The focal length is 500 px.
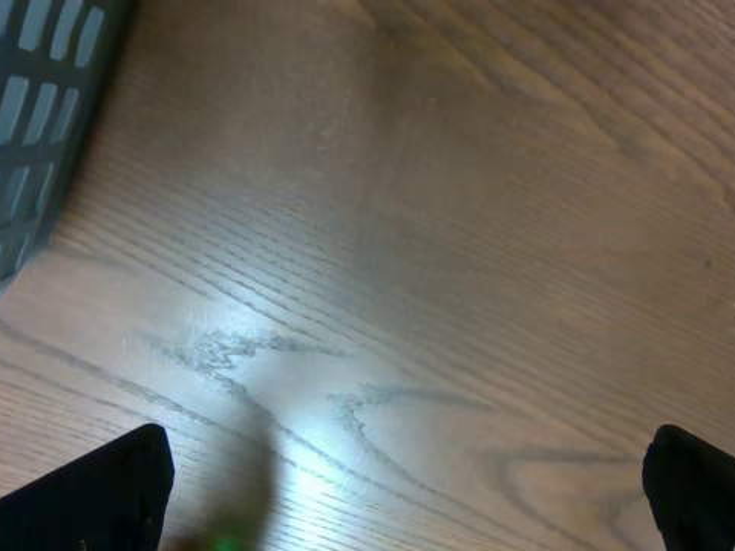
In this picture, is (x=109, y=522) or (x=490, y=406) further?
(x=490, y=406)

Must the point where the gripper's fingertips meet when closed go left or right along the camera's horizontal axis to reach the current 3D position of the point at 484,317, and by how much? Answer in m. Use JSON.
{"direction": "right", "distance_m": 0.068}

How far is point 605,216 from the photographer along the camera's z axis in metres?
0.299

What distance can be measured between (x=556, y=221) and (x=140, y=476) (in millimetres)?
269

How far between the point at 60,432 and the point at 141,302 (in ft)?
0.323

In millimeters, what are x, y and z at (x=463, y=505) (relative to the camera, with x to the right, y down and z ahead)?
(67, 161, 341)

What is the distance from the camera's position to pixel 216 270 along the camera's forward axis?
297 millimetres

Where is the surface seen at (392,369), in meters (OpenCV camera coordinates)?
(0.017, 0.060, 0.316)

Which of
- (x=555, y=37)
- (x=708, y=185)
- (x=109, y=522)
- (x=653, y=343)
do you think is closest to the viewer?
(x=109, y=522)

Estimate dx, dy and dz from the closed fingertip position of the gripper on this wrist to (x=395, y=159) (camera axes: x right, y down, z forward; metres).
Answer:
(0.010, -0.101, 0.192)

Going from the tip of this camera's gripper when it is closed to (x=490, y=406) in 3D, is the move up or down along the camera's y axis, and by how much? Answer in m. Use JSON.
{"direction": "down", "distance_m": 0.053}

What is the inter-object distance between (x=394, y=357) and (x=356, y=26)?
193 millimetres

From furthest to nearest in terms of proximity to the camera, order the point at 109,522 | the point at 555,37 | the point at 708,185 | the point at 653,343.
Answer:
the point at 653,343 → the point at 708,185 → the point at 555,37 → the point at 109,522

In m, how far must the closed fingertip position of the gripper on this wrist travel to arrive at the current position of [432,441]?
0.249

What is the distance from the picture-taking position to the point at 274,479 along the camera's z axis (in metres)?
0.329

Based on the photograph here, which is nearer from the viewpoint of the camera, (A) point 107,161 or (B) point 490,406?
(A) point 107,161

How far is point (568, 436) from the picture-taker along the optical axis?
1.092 ft

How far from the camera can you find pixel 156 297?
299mm

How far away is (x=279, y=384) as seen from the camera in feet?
1.033

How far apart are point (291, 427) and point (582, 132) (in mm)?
256

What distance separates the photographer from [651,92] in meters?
0.283

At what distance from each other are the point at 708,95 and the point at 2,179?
1.197ft

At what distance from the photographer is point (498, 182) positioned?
29.2 cm

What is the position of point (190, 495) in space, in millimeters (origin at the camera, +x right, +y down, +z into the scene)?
(-113, 142, 329)

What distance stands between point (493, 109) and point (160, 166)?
0.190m

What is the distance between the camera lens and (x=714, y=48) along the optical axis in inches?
10.97

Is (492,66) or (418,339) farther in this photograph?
(418,339)
